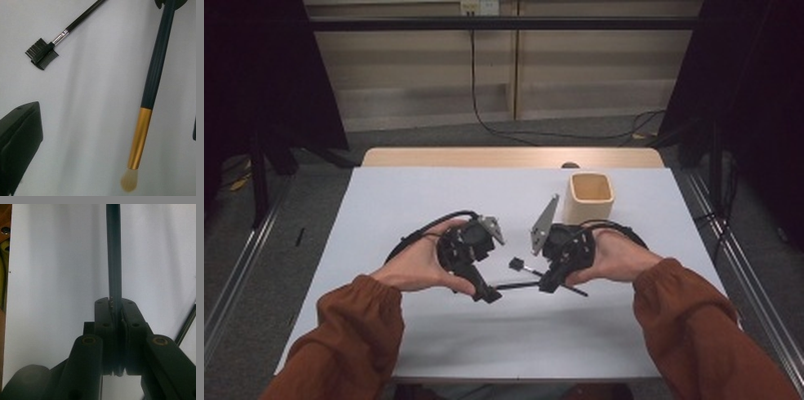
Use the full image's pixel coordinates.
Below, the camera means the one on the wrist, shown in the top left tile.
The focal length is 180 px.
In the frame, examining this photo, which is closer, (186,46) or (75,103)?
(75,103)

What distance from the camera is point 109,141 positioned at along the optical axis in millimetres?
179

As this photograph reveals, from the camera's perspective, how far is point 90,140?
6.98 inches

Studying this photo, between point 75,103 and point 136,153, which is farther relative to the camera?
point 75,103

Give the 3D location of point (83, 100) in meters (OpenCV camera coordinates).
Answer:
(-0.015, 0.003, 0.183)

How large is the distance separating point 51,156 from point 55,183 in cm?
2.5

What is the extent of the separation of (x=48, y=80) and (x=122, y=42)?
91 millimetres

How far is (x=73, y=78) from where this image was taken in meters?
0.18

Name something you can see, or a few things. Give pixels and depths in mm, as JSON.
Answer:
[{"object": "brow comb brush", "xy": [42, 53], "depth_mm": 182}, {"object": "makeup brush", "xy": [156, 77], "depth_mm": 103}]

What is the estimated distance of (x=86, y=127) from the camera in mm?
179

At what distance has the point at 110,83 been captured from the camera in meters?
0.19

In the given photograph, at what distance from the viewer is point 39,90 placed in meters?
0.18

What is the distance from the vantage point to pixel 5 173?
6.1cm

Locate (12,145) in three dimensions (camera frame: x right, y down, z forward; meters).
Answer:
(-0.031, 0.018, 0.066)

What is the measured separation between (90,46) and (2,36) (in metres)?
0.09

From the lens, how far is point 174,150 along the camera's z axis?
0.18m

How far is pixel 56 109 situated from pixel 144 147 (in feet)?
0.32
